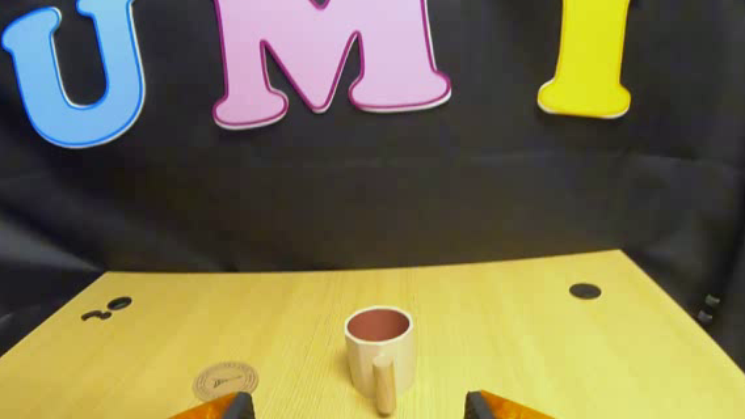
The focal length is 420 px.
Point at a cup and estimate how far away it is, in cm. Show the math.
Position in the image: (382, 325)
Edges: (346, 352), (413, 352)
Span in the image = 413 - 346 = 67 px
Physical span ≈ 7.4 cm
Distance from the camera = focal length * physical span / span in the image = 420 * 7.4 / 67 = 46.4 cm
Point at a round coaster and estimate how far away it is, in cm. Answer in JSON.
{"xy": [230, 377], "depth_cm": 51.3}
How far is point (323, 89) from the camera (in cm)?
59.0
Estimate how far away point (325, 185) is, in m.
0.676
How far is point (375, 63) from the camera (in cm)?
57.4
